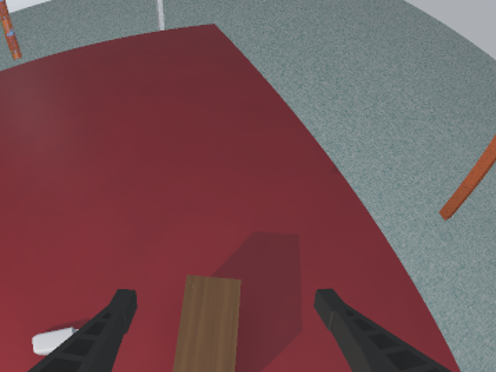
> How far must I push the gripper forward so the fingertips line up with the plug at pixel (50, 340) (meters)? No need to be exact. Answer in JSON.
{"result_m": 0.07}
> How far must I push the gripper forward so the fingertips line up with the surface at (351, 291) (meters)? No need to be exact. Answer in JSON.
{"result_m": 0.11}
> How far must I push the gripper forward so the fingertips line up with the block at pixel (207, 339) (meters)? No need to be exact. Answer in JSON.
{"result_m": 0.05}
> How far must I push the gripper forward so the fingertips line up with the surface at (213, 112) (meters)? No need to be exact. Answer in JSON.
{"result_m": 0.30}
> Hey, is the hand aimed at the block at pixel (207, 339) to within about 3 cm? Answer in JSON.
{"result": false}
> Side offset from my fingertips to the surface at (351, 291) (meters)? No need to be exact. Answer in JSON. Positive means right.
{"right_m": 0.12}
